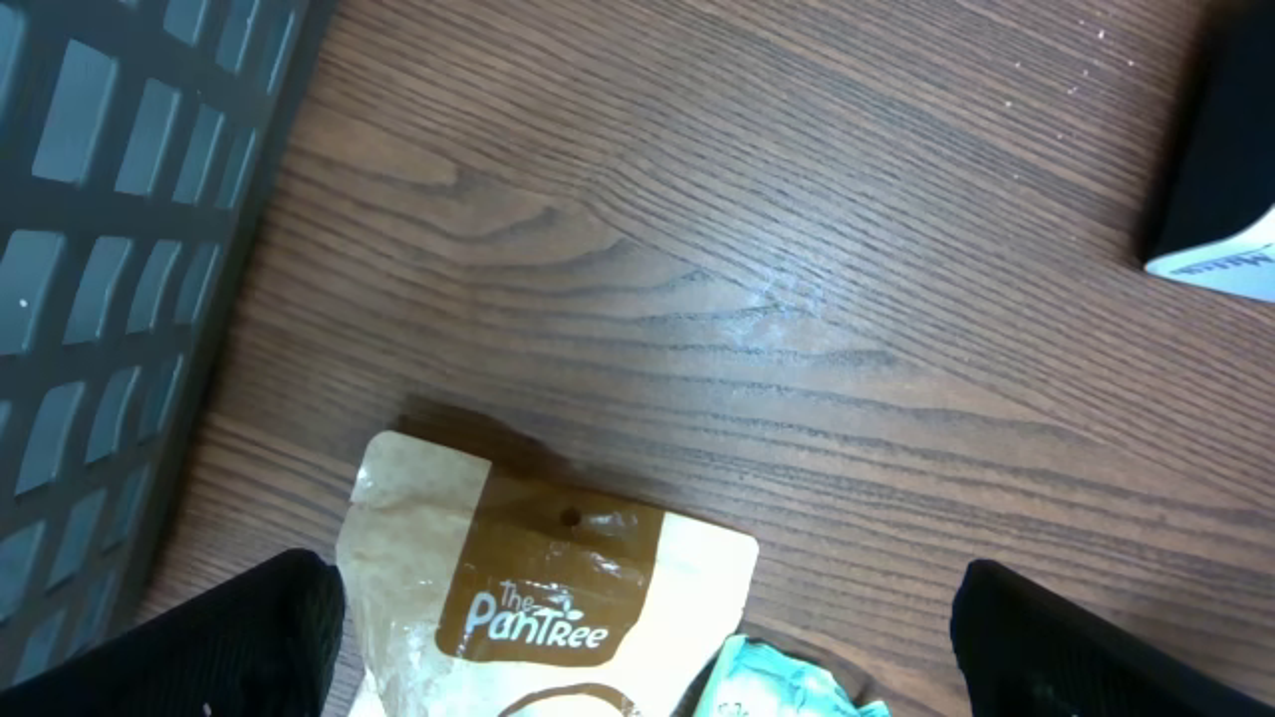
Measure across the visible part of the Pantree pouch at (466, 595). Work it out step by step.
Real span ≈ 14.3 cm
Opposite edges: (337, 558), (705, 664)
Span in the image = √((705 − 337)² + (664 − 558)²) = 383 px
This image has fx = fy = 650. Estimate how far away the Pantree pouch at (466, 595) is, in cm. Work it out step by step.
Depth = focal length × real span / span in the image = 650 × 14.3 / 383 = 24.3 cm
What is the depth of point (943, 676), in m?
0.28
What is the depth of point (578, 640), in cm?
23.4
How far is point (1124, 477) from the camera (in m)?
0.27
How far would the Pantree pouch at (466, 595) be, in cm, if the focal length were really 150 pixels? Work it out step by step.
Depth = focal length × real span / span in the image = 150 × 14.3 / 383 = 5.6 cm
